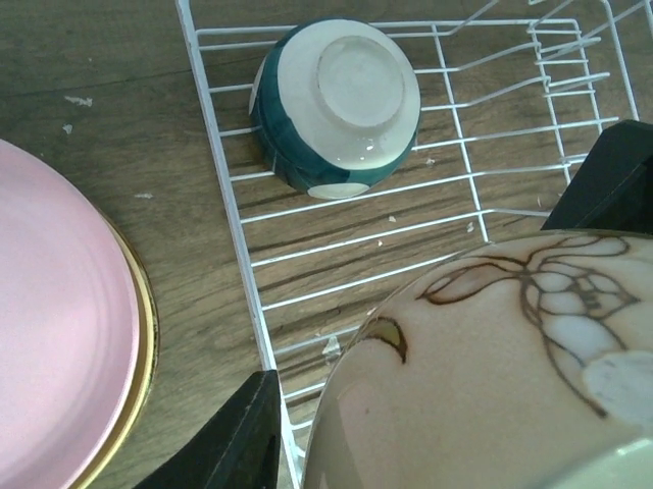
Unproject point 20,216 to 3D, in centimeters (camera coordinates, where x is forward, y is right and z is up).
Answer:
(19.8, -15.5, 1.6)

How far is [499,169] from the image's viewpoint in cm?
36.7

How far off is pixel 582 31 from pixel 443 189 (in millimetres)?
269

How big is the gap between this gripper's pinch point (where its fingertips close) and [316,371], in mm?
200

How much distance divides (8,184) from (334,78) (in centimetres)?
17.4

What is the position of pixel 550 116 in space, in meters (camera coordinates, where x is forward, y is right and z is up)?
(0.397, 0.220, 0.132)

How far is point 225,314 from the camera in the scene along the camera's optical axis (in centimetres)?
27.0

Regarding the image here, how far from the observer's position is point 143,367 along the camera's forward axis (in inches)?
8.30

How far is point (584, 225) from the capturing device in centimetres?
11.0

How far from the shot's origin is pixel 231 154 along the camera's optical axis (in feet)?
0.925

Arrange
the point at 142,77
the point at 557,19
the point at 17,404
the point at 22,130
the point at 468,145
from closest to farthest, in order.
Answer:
the point at 17,404
the point at 22,130
the point at 142,77
the point at 468,145
the point at 557,19

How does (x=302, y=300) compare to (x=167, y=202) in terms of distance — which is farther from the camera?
(x=302, y=300)

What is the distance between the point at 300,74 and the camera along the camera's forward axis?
0.729ft

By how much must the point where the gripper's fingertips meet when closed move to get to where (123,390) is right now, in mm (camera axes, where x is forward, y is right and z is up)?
(99, -102, -35)

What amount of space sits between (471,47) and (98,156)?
330 millimetres

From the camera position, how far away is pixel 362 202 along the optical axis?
12.36 inches

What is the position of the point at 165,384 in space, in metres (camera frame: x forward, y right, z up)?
(0.253, -0.105, -0.087)

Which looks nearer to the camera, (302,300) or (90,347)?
(90,347)

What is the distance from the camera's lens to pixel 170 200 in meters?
0.265

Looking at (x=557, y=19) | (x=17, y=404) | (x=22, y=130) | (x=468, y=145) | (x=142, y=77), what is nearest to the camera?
(x=17, y=404)

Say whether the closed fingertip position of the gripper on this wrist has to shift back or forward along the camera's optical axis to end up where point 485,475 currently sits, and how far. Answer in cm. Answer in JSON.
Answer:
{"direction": "back", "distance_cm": 4.4}

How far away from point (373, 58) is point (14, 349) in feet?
0.819

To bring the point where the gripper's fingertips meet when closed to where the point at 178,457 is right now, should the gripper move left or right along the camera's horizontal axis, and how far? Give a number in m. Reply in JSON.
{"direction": "left", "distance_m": 0.023}

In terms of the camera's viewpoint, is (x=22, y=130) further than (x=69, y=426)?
Yes

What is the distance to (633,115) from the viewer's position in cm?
42.9

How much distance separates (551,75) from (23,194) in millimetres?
456

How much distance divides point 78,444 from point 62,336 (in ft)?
0.177
